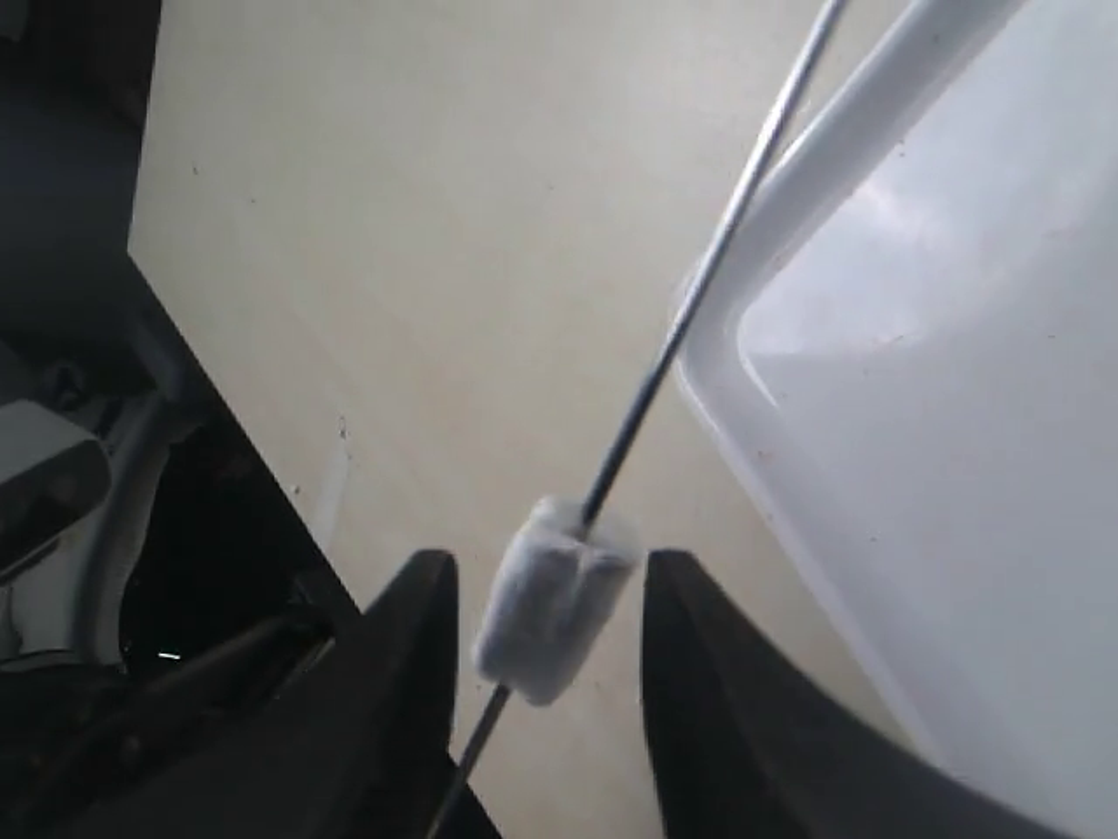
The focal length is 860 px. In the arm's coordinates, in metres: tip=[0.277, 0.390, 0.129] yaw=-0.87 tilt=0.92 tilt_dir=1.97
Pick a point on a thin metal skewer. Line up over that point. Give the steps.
Thin metal skewer: at (752, 179)
Going straight down, the gripper lands at: (1001, 484)
Gap right in the picture ≈ -0.075 m
Gap up in the picture ≈ 0.078 m
Picture right, in the arm's axes = (cos(yaw), sin(yaw)) = (cos(-0.87), sin(-0.87)) = (0.645, -0.764)
Picture up, in the arm's axes = (-sin(yaw), cos(yaw)) = (0.764, 0.645)
Move = gap right × picture right + gap up × picture up = -0.075 × (0.645, -0.764) + 0.078 × (0.764, 0.645) = (0.011, 0.108) m
Target = tip + move = (0.277, 0.390) + (0.011, 0.108) = (0.288, 0.498) m
Length of the move = √(0.011² + 0.108²) = 0.109 m
Lined up before the move (within 0.02 m)? 0.109 ≥ 0.02, so no
